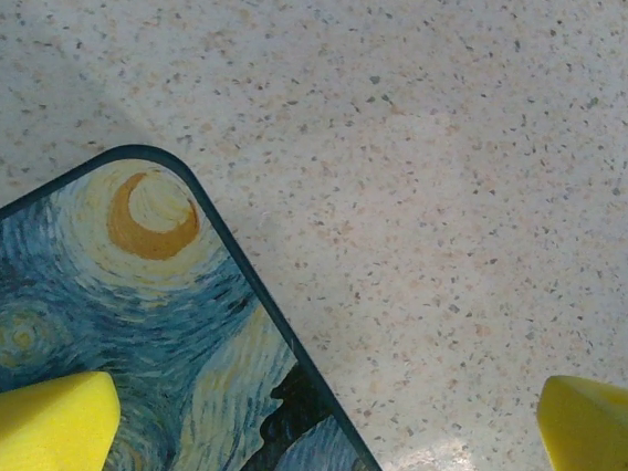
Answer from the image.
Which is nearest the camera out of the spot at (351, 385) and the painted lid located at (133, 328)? The painted lid located at (133, 328).
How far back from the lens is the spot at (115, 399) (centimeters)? 9.4 centimeters.
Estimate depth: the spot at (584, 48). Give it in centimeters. 20.3 centimeters.
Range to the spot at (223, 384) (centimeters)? 9.9 centimeters.
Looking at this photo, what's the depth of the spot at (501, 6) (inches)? 7.7 inches.
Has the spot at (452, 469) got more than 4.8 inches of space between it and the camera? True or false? True.
